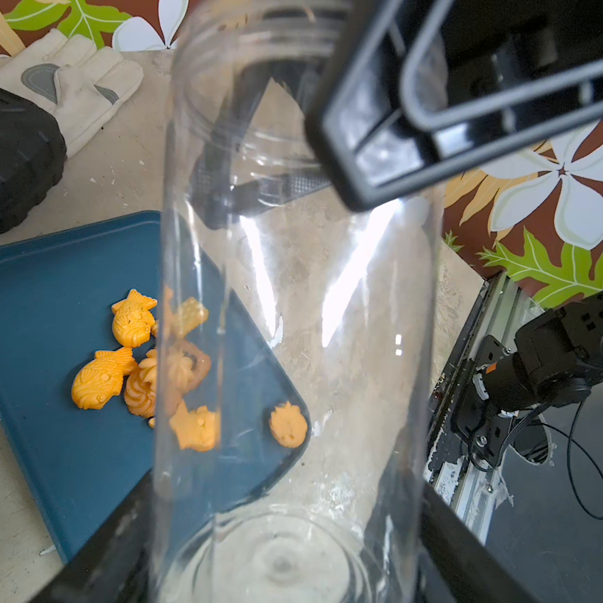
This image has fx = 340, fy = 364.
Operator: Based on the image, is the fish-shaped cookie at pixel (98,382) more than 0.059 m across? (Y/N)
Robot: N
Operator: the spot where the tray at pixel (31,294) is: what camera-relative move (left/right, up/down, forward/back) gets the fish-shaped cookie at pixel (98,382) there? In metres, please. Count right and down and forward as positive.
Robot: [-0.079, -0.068, +0.031]
